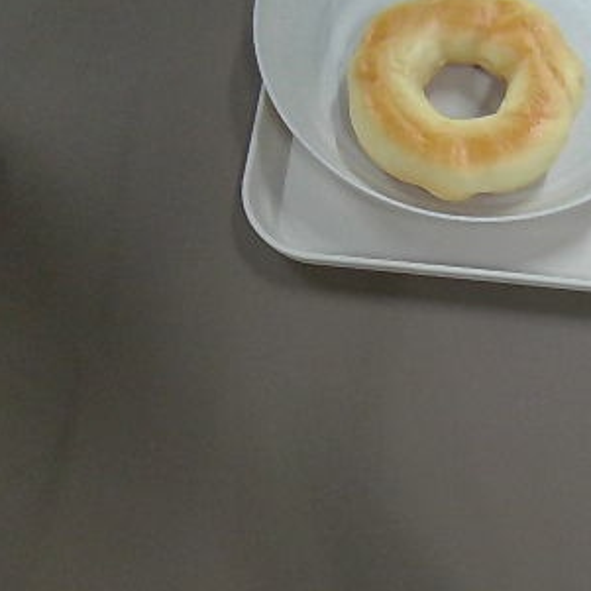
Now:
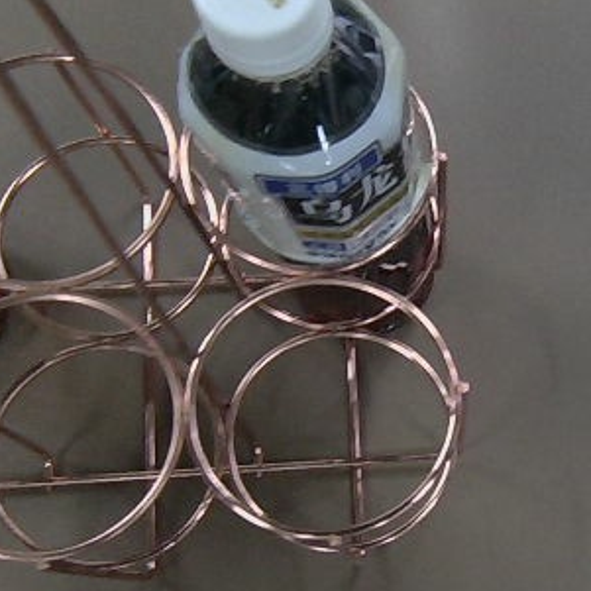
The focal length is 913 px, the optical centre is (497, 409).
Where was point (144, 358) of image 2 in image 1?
out of view
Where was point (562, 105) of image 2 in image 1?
out of view
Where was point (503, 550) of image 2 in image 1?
out of view
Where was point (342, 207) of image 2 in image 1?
out of view
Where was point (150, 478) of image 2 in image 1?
out of view
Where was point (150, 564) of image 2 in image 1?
out of view
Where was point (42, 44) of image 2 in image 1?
out of view
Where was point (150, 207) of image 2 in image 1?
out of view
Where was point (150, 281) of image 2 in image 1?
out of view
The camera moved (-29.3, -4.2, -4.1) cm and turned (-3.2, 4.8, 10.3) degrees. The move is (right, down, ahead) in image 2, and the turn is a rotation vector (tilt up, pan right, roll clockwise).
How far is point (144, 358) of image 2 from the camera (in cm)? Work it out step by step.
Same point in image 1: out of view, so can't triangulate
Estimated depth ≈ 40.4 cm
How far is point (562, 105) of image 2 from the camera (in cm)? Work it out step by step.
Same point in image 1: out of view, so can't triangulate
Estimated depth ≈ 44.8 cm
